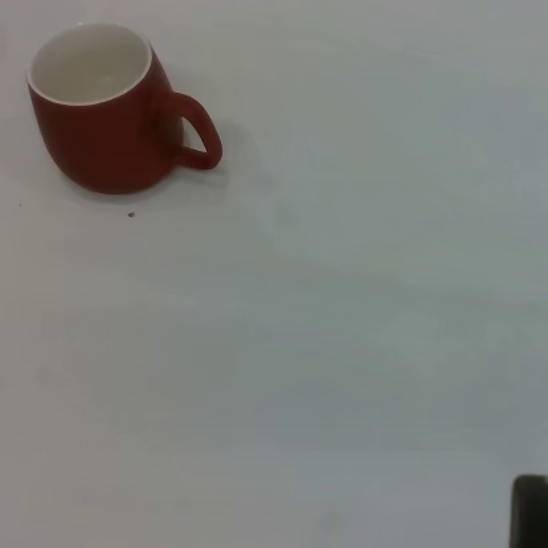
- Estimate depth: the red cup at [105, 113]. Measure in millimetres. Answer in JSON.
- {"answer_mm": 512}
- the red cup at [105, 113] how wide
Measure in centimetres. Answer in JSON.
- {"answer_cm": 9.0}
